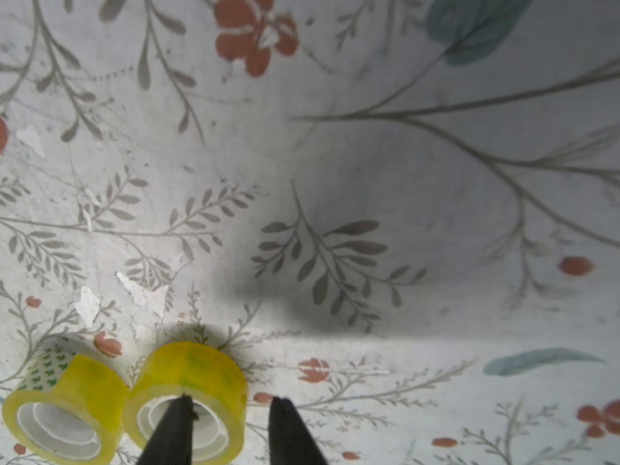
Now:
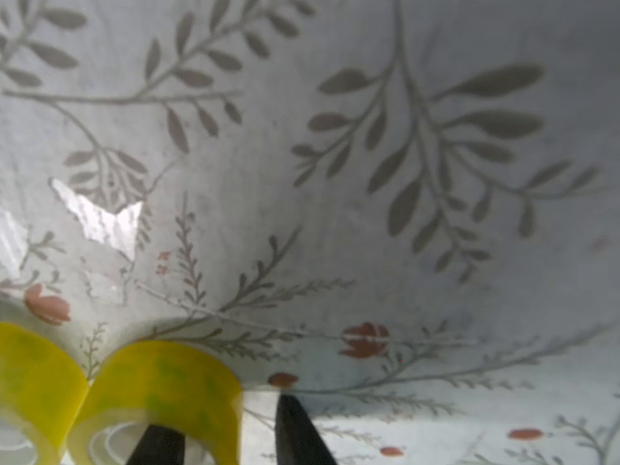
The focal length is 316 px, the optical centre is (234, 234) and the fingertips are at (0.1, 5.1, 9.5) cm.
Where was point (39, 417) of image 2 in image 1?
[102, 417]
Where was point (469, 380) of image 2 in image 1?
[391, 399]
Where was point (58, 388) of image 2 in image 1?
[113, 399]
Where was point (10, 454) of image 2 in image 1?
[82, 447]
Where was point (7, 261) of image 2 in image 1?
[86, 317]
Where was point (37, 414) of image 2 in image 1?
[101, 415]
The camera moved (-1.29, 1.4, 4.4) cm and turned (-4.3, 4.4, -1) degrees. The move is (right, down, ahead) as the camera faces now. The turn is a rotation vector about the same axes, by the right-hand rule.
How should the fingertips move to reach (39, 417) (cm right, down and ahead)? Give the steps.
In image 1: (102, 417)
Lens distortion: small
With the camera's turn undone = (102, 417) rotated by (4.3, -4.4, 1) degrees = (75, 390)
Parallax in x = 75 − 39 = 36 px
Pixels from centre = 75 − 234 = -159 px
Depth = (focal length × move right − pixels from centre × move ahead) / parallax = (316 × (-1.29) − (-159) × 4.4) / 36 = (-407.64 − (-699.6)) / 36 = 291.96 / 36 = 8.1 cm
Right of the camera ≈ -5.0 cm
Down from the camera ≈ 4.4 cm
From the fingertips = (right, down, depth) − fingertips = (-5.0, 4.4, 8.1) − (0.1, 5.1, 9.5) = (-5.1, -0.7, -1.4) cm
Between the fingers? no
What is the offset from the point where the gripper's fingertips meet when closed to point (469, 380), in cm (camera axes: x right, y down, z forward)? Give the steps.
In image 1: (391, 399)
Lens distortion: small
With the camera's turn undone = (391, 399) rotated by (4.3, -4.4, 1) degrees = (355, 367)
Parallax in x = 355 − 469 = -114 px
Pixels from centre = 355 − 234 = 121 px
Depth = (focal length × move right − pixels from centre × move ahead) / parallax = (316 × (-1.29) − 121 × 4.4) / (-114) = (-407.64 − 532.4) / (-114) = -940.04 / (-114) = 8.2 cm
Right of the camera ≈ 6.2 cm
Down from the camera ≈ 3.6 cm
From the fingertips = (right, down, depth) − fingertips = (6.2, 3.6, 8.2) − (0.1, 5.1, 9.5) = (6.1, -1.5, -1.3) cm
Between the fingers? no
